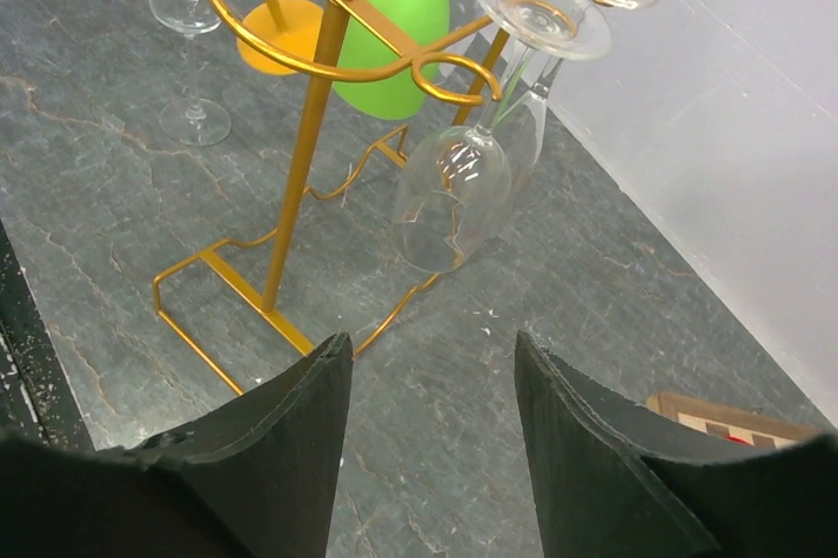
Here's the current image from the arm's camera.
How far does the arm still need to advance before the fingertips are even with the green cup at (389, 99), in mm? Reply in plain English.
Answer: The gripper's remaining advance to be level with the green cup at (389, 99) is 267 millimetres.
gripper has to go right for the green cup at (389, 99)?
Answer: no
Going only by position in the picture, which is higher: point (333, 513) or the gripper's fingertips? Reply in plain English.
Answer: The gripper's fingertips are higher in the picture.
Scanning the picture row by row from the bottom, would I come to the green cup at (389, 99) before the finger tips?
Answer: No.
